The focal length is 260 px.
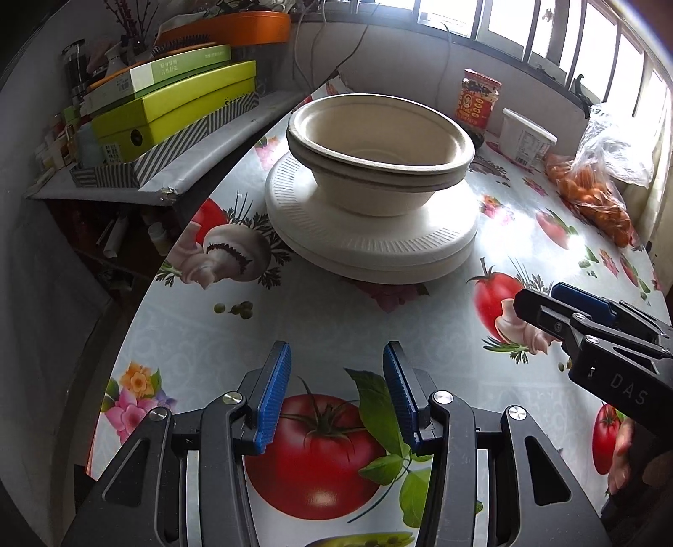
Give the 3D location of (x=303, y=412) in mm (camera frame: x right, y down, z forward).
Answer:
(-16, 65, 118)

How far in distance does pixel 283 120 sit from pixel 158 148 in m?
0.163

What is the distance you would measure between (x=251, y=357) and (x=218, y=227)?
4.16 inches

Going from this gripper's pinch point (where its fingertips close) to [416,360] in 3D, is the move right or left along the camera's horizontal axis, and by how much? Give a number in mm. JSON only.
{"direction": "right", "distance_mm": 47}

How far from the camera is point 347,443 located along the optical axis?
11.0 centimetres

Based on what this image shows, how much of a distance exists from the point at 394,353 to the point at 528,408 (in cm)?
11.0

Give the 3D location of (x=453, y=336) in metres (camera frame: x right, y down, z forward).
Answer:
(0.075, 0.034, 0.148)

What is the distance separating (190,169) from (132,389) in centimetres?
25.5

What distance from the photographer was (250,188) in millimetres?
211

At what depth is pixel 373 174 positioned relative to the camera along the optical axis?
12.6cm

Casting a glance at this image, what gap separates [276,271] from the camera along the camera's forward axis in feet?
0.554

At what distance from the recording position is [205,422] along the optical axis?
6.3 cm

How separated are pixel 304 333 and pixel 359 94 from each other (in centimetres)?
20.4

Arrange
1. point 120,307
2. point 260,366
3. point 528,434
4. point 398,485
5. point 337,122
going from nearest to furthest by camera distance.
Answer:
point 528,434, point 398,485, point 260,366, point 337,122, point 120,307

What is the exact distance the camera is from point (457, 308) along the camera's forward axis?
160 mm

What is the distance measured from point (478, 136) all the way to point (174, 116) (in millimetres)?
461

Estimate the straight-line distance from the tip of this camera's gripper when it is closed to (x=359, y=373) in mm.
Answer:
20

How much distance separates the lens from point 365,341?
14.4 centimetres

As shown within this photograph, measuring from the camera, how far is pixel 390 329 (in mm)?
149

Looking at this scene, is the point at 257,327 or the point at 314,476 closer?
the point at 314,476

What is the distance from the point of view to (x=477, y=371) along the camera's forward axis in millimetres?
133

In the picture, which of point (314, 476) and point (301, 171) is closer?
point (314, 476)

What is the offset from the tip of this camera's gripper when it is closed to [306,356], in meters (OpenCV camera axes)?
(-0.015, 0.005, 0.006)

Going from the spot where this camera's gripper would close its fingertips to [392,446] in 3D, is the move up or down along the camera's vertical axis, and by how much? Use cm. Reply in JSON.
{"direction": "down", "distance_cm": 4.8}

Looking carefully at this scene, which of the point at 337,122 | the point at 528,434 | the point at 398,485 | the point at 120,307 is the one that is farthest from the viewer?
the point at 120,307

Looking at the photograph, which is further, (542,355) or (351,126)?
(351,126)

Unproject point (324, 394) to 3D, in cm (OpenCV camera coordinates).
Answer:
(-0.6, 5.7, 12.4)
